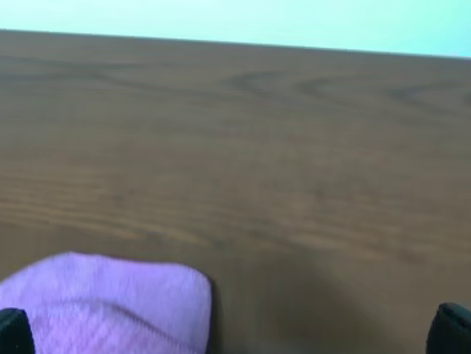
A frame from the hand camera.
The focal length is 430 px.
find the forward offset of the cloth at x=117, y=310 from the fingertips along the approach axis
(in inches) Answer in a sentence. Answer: The cloth at x=117, y=310 lies ahead of the gripper tips, along the gripper axis, by 5.2in.
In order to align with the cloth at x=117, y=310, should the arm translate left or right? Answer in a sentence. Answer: To center on the cloth at x=117, y=310, the arm must translate left.
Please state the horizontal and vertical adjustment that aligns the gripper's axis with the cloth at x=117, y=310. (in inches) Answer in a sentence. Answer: In the end effector's frame, pointing the fingers straight at the cloth at x=117, y=310 calls for a shift of 2.6in left and 4.8in down.
